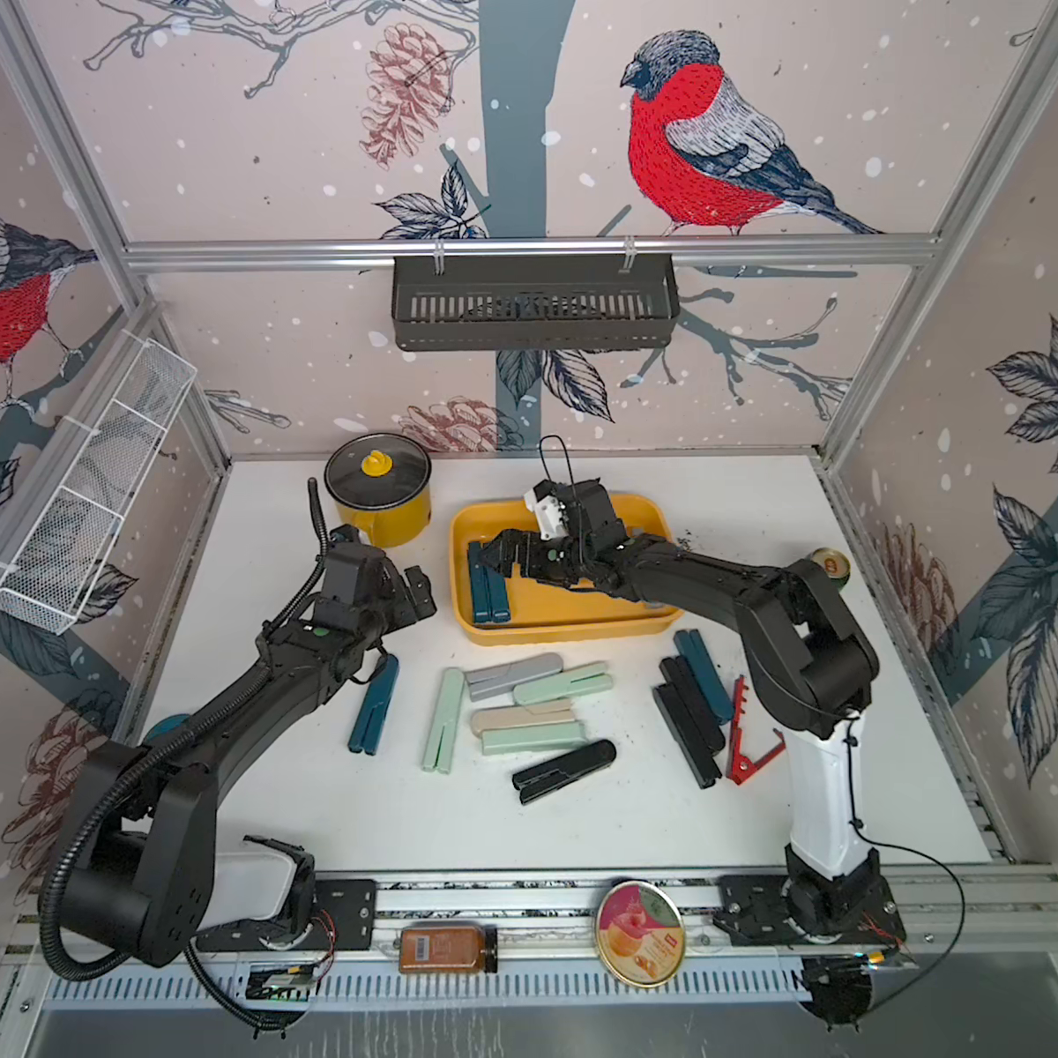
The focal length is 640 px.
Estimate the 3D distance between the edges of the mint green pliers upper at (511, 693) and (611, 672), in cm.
14.8
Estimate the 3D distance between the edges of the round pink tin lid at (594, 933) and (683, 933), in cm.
9.8
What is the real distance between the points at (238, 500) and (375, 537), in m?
0.355
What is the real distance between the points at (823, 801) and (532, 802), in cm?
35.6
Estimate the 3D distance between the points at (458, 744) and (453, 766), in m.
0.029
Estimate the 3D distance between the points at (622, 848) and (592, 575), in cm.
35.5
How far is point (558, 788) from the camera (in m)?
0.830
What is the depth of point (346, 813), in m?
0.828
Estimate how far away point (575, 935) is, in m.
0.736
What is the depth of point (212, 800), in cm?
43.7
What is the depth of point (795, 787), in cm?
62.8
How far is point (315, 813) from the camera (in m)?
0.825
